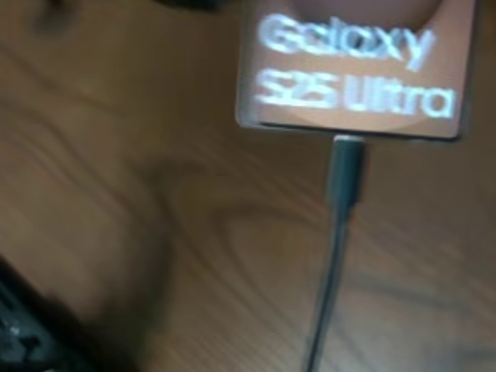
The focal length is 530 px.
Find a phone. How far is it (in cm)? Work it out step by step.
Pixel: (363, 20)
Edges: (253, 12), (474, 28)
Size in pixels = √((474 − 253)² + (28 − 12)²) = 222 px
Actual size ≈ 7.6 cm
Depth = focal length × actual size ÷ size in pixels = 530 × 7.6 ÷ 222 = 18.1 cm
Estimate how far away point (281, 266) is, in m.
0.42
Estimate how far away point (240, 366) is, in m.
0.41
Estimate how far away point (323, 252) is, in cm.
40.3
